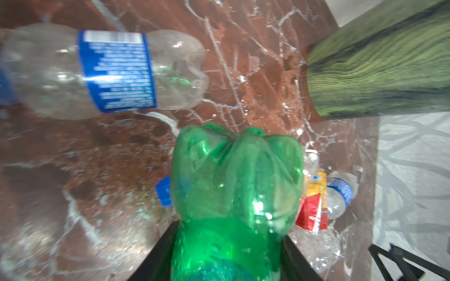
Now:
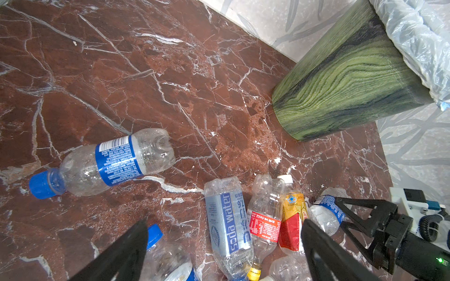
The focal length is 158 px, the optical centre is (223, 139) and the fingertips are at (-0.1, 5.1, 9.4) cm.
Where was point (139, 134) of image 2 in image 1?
[161, 34]
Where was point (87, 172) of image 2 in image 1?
[60, 75]
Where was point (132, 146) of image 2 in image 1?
[148, 52]
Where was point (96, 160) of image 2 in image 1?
[80, 55]
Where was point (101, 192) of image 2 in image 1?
[82, 119]
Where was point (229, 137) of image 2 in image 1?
[258, 90]
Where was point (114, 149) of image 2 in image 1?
[115, 46]
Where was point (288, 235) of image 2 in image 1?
[304, 214]
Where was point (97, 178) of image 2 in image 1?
[79, 91]
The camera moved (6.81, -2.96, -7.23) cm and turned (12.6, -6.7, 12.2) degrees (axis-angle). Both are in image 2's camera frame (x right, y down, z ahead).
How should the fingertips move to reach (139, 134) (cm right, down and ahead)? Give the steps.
In image 1: (161, 34)
Lens distortion: small, but non-square pixels can throw off triangulation
Depth by eye: about 21.2 cm
Right of the camera = (x - centre x) * depth / focal length = (139 - 223) * 21.2 / 158 = -11.3 cm
Down from the camera = (y - centre y) * depth / focal length = (134 - 139) * 21.2 / 158 = -0.7 cm
Offset = (right, down, depth) - fingertips = (-11.3, -0.7, 21.2) - (-0.1, 5.1, 9.4) = (-11.2, -5.8, 11.8) cm
Would the fingertips close on that exact spot? no
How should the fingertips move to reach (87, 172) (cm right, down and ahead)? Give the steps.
In image 1: (60, 75)
Lens distortion: small, but non-square pixels can throw off triangulation
Depth by eye: about 18.4 cm
Right of the camera: about -16.0 cm
Down from the camera: about 3.6 cm
Offset = (right, down, depth) - fingertips = (-16.0, 3.6, 18.4) - (-0.1, 5.1, 9.4) = (-15.9, -1.5, 9.0) cm
Would the fingertips close on that exact spot? no
